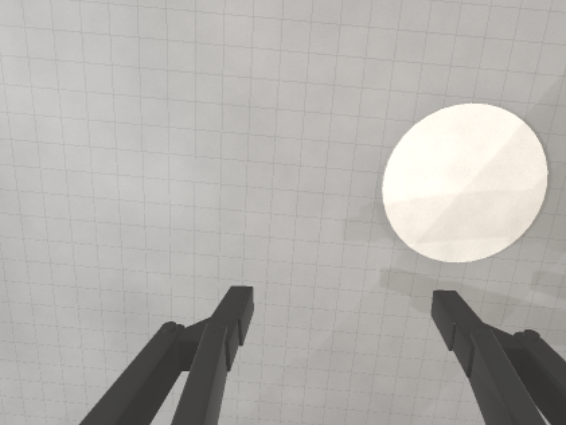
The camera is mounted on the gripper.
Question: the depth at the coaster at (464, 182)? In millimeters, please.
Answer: Approximately 192 millimeters.

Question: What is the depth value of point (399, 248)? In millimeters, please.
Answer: 211 millimeters or so.

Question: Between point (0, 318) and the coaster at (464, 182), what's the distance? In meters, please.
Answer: ~0.296 meters

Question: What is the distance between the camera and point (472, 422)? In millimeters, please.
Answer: Point (472, 422) sits about 240 millimeters away.

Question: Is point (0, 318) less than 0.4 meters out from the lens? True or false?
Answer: True

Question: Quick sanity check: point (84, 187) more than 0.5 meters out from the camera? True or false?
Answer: False

